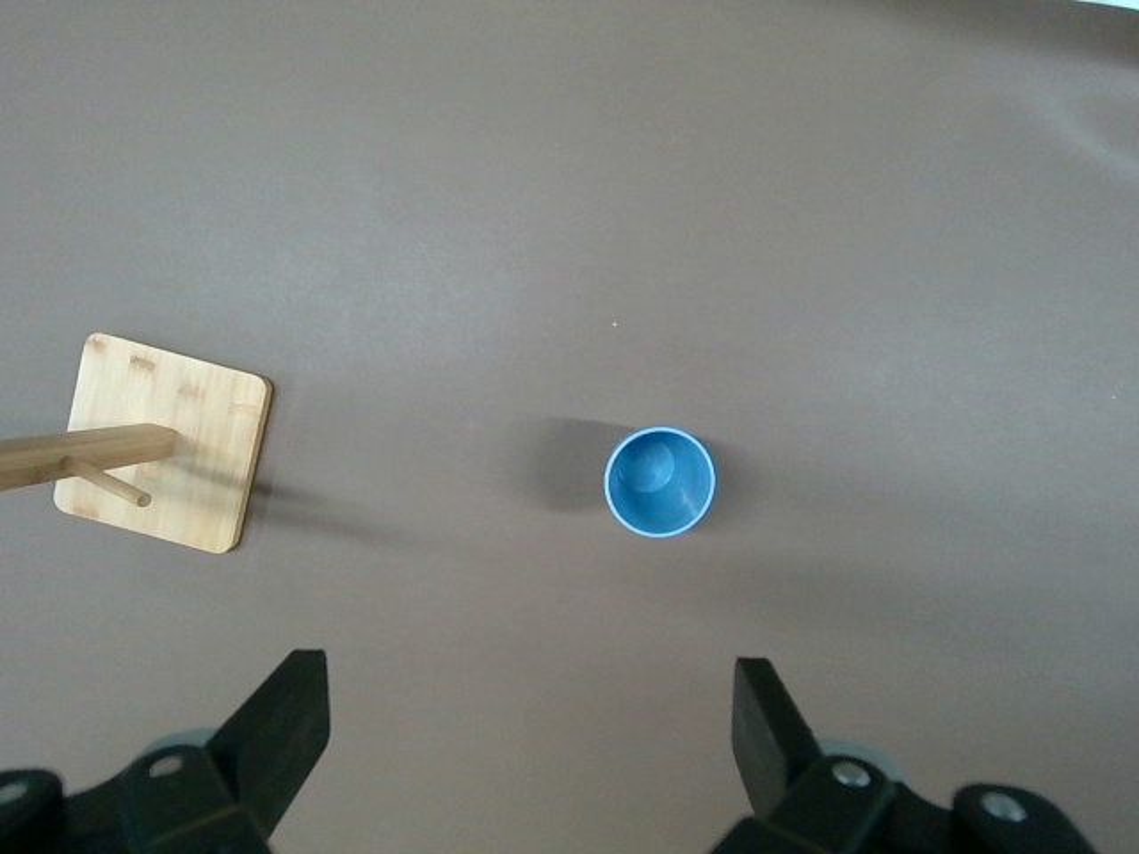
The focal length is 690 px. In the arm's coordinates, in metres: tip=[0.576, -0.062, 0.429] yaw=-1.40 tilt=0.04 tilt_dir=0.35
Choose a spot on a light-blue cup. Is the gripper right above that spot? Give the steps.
Light-blue cup: at (659, 472)
Spot straight below the gripper: (568, 483)
Gap right in the picture ≈ 0.078 m
Gap up in the picture ≈ 0.009 m
Picture right, in the arm's axes = (cos(yaw), sin(yaw)) = (cos(-1.40), sin(-1.40)) = (0.170, -0.985)
Picture up, in the arm's axes = (-sin(yaw), cos(yaw)) = (0.985, 0.170)
Move = gap right × picture right + gap up × picture up = 0.078 × (0.170, -0.985) + 0.009 × (0.985, 0.170) = (0.022, -0.075) m
New position = tip + move = (0.576, -0.062) + (0.022, -0.075) = (0.598, -0.137) m
Distance to move = √(0.022² + (-0.075)²) = 0.078 m
Lined up (within 0.02 m)? 0.078 ≥ 0.02, so no
